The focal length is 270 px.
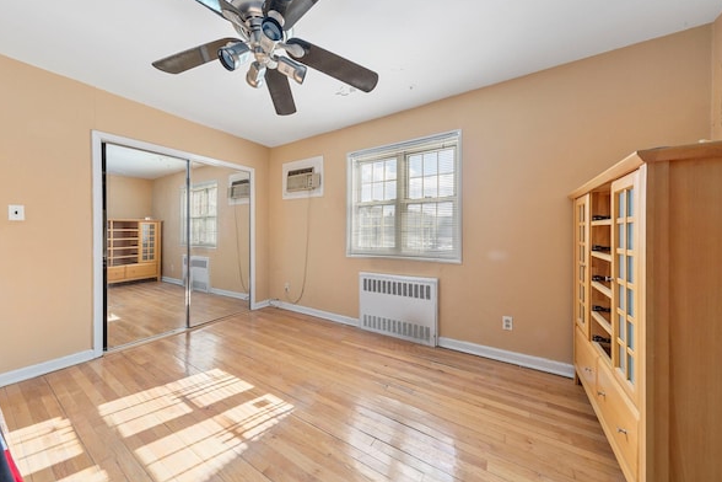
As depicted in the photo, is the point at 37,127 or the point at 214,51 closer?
the point at 214,51

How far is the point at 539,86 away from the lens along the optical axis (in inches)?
91.0

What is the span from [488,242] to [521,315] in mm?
694

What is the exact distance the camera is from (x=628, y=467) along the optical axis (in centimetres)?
121

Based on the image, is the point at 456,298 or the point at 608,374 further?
the point at 456,298

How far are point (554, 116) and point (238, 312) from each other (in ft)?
14.2

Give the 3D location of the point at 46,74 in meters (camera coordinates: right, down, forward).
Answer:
(-2.67, -1.42, 2.28)

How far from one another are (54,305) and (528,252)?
417cm

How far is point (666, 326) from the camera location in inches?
39.7

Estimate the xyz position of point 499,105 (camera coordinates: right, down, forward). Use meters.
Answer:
(1.28, -1.26, 2.50)

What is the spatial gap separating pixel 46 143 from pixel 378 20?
9.56ft

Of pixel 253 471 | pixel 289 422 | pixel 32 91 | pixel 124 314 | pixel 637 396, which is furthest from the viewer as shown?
pixel 124 314

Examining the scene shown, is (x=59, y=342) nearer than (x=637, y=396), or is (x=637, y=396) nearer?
(x=637, y=396)

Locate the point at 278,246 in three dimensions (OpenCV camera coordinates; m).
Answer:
(-1.31, 0.08, 4.33)

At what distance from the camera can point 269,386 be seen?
2.15 m

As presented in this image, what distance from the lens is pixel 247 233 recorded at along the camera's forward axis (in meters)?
4.18

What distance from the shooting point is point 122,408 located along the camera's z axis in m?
1.89

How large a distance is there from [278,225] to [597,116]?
3.92 meters

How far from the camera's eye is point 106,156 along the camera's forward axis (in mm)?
2660

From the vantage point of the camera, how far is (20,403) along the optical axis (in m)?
1.92

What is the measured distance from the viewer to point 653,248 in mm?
1009

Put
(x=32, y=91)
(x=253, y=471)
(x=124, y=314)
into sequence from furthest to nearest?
(x=124, y=314)
(x=32, y=91)
(x=253, y=471)

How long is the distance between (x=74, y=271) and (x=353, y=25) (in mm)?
3160
